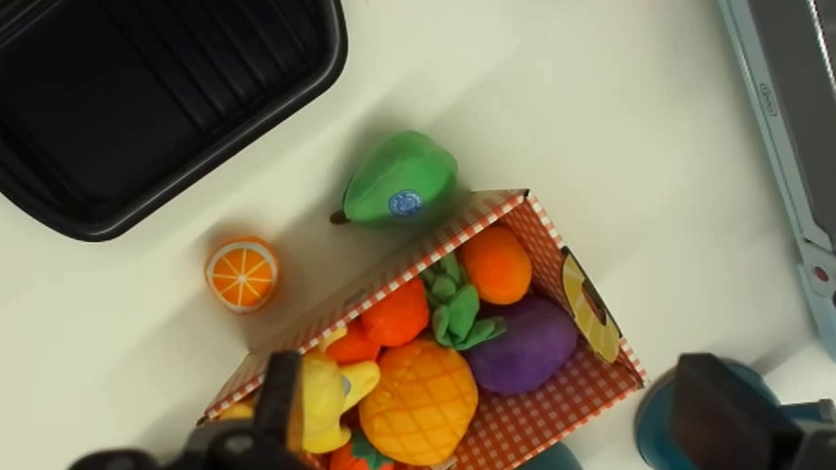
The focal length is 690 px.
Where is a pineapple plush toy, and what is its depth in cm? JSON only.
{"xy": [418, 402], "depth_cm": 49.0}
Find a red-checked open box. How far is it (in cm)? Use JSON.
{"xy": [526, 425], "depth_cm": 51.3}
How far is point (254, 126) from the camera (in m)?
0.455
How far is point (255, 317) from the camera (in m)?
0.540
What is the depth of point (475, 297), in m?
0.487
